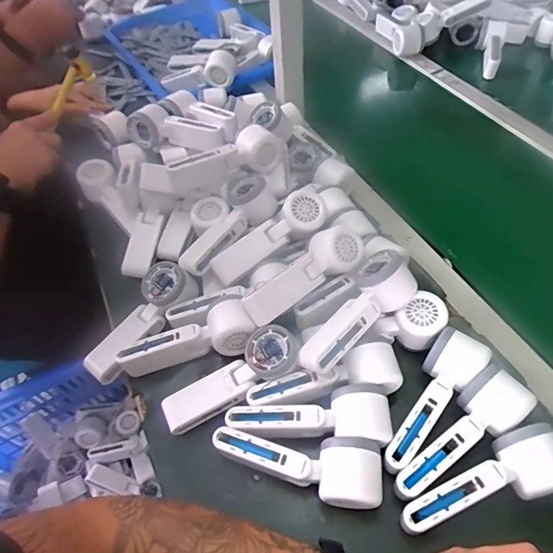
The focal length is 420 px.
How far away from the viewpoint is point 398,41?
879mm

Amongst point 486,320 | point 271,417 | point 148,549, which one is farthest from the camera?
point 486,320

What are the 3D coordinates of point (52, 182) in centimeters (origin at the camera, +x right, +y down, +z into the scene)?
(-32.6, -13.6, 60.6)

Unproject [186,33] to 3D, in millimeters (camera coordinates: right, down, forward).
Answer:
(-198, -535, 919)

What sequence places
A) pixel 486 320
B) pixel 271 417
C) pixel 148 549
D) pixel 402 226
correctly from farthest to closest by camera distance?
pixel 402 226 > pixel 486 320 > pixel 271 417 > pixel 148 549

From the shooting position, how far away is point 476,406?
16.41 inches

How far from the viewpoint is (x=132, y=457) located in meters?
0.89

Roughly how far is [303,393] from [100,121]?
51.5 centimetres

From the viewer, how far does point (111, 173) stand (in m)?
0.61

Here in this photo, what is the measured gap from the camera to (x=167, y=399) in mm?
462

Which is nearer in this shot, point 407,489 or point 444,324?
point 407,489

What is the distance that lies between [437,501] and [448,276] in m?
0.29

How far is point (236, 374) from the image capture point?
468 mm

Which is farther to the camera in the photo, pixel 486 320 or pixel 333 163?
pixel 333 163

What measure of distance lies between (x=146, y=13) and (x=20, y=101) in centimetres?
42.8

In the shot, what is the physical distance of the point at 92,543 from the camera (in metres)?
0.33

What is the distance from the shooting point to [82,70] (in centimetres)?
63.4

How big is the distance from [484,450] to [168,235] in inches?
18.34

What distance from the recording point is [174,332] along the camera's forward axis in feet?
1.58

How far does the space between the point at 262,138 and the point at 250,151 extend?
0.03m

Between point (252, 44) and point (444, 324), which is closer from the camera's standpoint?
point (444, 324)

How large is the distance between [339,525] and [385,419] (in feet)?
0.36

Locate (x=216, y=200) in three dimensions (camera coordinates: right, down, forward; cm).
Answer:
(-8.4, -10.7, 58.6)
